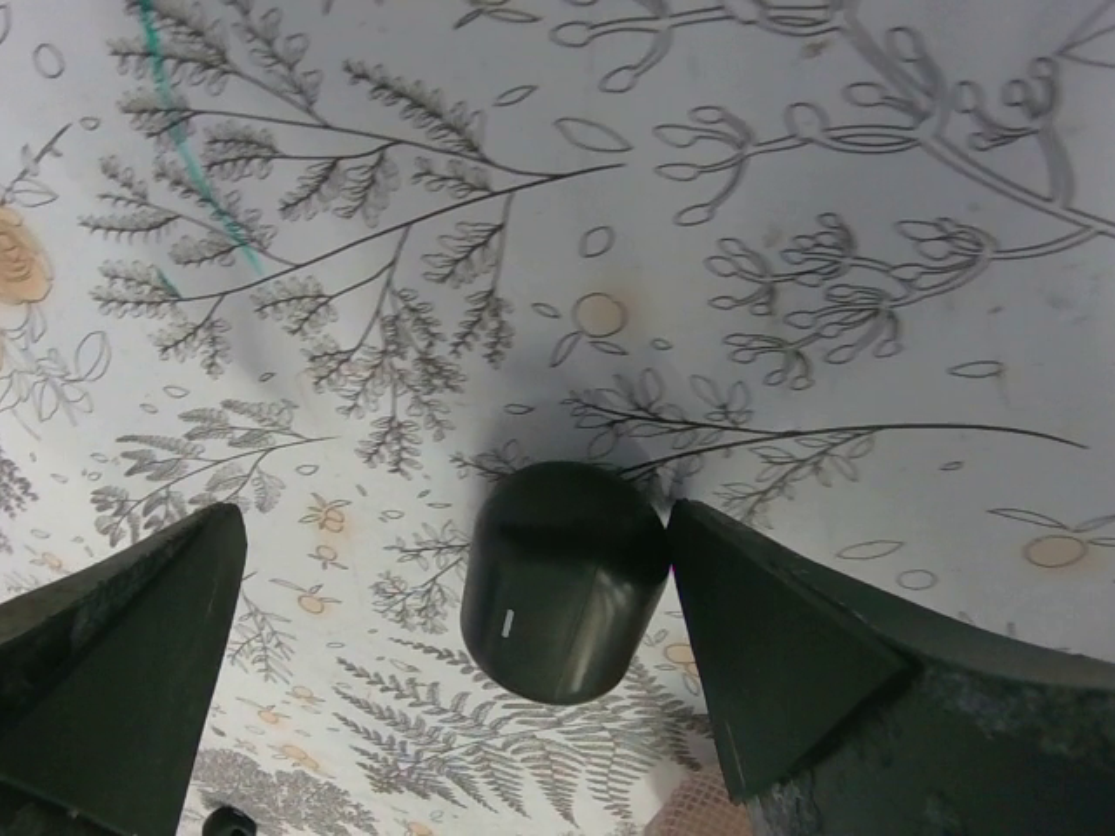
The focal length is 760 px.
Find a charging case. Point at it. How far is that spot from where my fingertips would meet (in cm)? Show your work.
Where the fingertips would meet: pixel (456, 519), depth ≈ 14.9 cm
Charging case: pixel (563, 579), depth ≈ 14.2 cm
Forward = object depth − fingertip depth = 14.2 − 14.9 = -0.7 cm
Right of the fingertips ≈ 2.0 cm
Down from the fingertips ≈ 1.0 cm
Total distance = √(forward² + right² + down²) = √((-0.7)² + 2.0² + 1.0²) = 2.3 cm
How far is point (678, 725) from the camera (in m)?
0.20
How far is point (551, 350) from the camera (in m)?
0.14
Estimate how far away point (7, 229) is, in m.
0.17
